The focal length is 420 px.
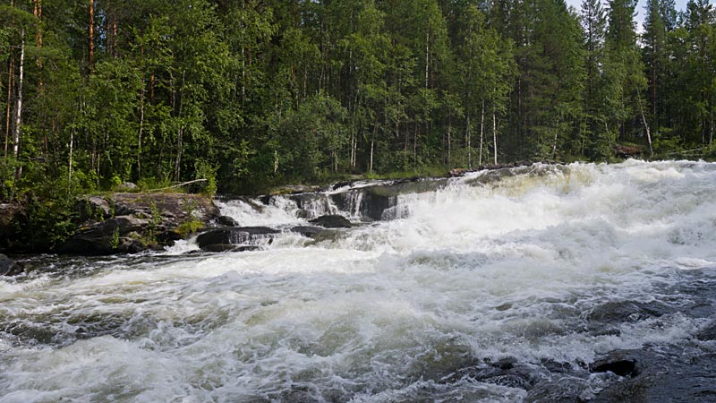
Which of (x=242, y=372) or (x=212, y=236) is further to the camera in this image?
(x=212, y=236)

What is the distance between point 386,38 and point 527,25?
15161mm

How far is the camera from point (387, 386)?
13.9 ft

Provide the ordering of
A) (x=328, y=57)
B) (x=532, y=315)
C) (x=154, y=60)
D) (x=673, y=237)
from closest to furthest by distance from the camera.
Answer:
(x=532, y=315) < (x=673, y=237) < (x=154, y=60) < (x=328, y=57)

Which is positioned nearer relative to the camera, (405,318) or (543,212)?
(405,318)

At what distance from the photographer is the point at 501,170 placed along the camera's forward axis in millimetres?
17672

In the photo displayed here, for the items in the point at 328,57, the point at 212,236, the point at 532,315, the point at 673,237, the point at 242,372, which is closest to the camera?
the point at 242,372

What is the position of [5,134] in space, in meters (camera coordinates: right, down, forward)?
(-11.73, -2.22, 13.86)

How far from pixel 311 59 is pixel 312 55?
0.38 m

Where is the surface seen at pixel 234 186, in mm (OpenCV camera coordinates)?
(-6470, -776, 21875)

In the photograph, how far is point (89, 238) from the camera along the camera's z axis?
12.1m

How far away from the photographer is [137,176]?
18406mm

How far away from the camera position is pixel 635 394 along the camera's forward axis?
3662mm

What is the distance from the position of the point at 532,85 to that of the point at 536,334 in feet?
110

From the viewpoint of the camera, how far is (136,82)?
1705 centimetres

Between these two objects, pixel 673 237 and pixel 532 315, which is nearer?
pixel 532 315

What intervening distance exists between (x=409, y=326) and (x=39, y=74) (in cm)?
1584

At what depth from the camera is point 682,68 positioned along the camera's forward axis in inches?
1346

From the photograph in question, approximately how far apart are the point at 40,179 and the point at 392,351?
44.1 ft

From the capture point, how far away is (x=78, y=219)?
12.7m

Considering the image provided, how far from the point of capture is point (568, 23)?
33594 millimetres

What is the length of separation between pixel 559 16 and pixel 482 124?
15.4 meters

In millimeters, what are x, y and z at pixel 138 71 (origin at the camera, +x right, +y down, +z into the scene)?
(-9127, -5409, 17281)
